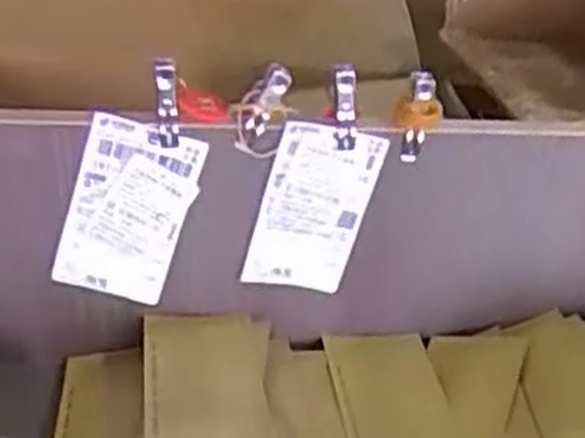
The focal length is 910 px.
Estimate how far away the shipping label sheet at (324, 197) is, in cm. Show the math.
Edges: (334, 126), (287, 286)
Real size ≈ 11.8 cm
Size in the image = √((334 - 287)² + (286 - 126)²) = 167 px
Distance from the camera = focal length · real size / size in the image = 910 · 11.8 / 167 = 64.3 cm
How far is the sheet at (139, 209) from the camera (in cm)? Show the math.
Edges: (152, 125), (107, 294)
Real size ≈ 12.0 cm
Size in the image = √((152 - 107)² + (294 - 125)²) = 175 px
Distance from the camera = focal length · real size / size in the image = 910 · 12.0 / 175 = 62.4 cm
